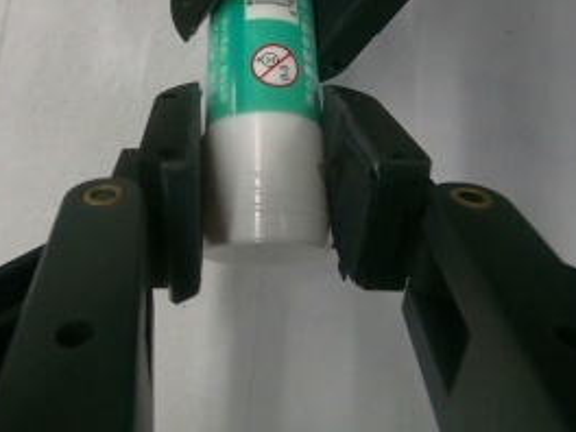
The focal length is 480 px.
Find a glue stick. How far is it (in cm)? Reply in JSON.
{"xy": [265, 219], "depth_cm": 7.9}
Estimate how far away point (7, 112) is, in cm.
15.1
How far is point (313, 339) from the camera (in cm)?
13.7
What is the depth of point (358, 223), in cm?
7.6
